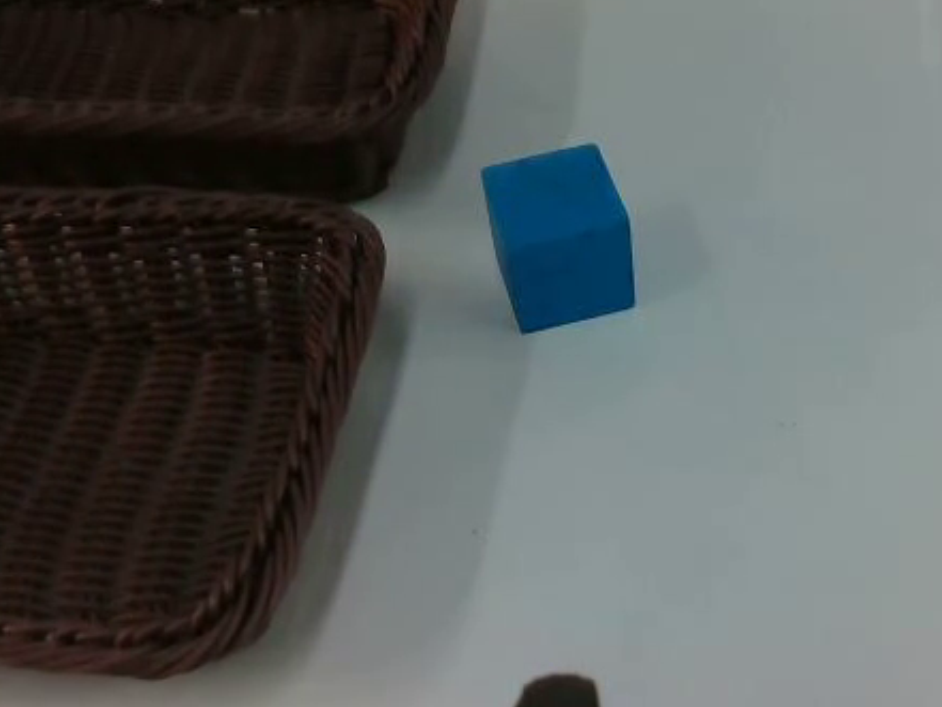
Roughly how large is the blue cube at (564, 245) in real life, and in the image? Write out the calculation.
Real span ≈ 6.8 cm
Edges: (543, 155), (582, 321)
Apparent span = sqrt((582 - 543)^2 + (321 - 155)^2) = 171 px
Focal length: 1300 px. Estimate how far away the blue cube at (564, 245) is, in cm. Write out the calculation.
Distance = focal length * real span / apparent span = 1300 * 6.8 / 171 = 51.7 cm
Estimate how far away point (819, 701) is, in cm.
41.7
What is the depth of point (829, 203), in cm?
56.8
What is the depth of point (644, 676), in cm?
42.4
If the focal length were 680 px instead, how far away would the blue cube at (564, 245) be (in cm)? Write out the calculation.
Distance = focal length * real span / apparent span = 680 * 6.8 / 171 = 27.0 cm
